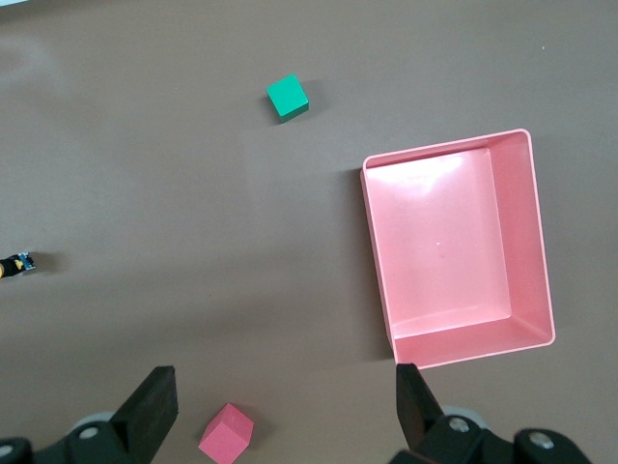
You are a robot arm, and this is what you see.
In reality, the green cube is 4.8 centimetres wide.
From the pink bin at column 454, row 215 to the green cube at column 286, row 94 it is 33.7 centimetres.
